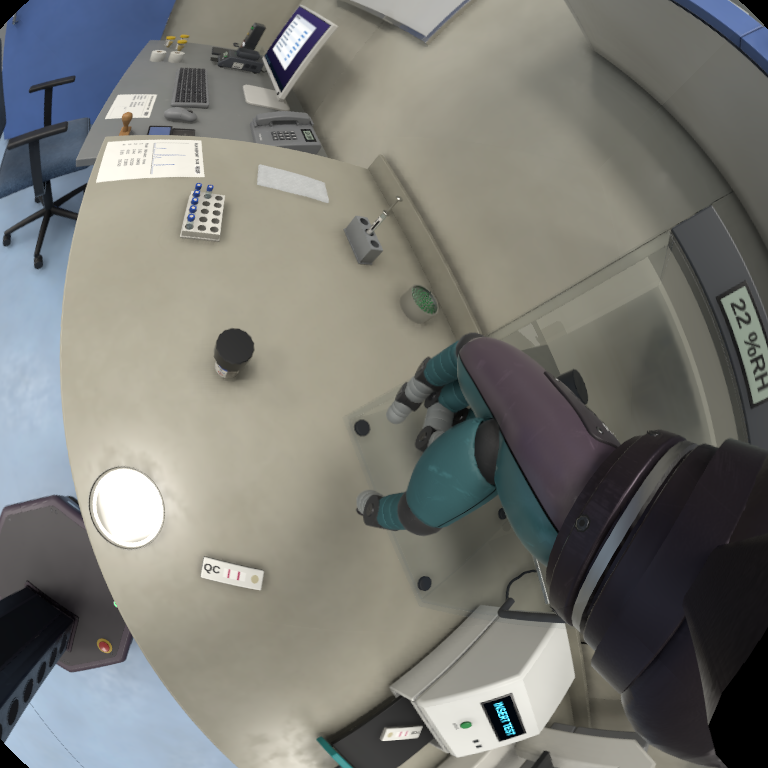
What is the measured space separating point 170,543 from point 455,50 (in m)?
1.132

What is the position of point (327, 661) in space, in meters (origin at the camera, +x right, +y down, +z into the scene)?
(-0.071, 0.348, 0.283)

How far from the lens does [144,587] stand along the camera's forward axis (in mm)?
211

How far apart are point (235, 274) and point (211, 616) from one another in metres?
0.448

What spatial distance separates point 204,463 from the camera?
306mm

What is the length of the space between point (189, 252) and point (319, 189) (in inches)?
13.79

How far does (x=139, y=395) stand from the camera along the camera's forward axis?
11.11 inches

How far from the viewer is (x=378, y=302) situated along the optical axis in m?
0.565

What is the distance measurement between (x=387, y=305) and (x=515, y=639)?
596 millimetres

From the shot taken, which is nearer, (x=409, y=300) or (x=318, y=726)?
(x=318, y=726)

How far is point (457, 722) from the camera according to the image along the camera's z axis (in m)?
0.232

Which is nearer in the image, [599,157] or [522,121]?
[599,157]

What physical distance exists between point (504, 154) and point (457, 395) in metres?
0.623

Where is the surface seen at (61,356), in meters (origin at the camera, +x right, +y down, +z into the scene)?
(-0.375, -0.032, 0.228)

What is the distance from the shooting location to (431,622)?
38.6 cm

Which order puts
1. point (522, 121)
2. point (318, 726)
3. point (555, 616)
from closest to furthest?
point (555, 616)
point (318, 726)
point (522, 121)

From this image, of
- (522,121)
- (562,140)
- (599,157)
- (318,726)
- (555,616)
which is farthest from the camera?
(522,121)

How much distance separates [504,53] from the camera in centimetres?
39.5

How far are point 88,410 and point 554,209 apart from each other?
2.518 feet

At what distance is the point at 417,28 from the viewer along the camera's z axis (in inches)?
19.59

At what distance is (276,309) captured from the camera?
433 millimetres

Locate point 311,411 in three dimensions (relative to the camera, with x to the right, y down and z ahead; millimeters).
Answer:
(-96, 37, 411)

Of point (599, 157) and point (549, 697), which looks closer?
point (549, 697)
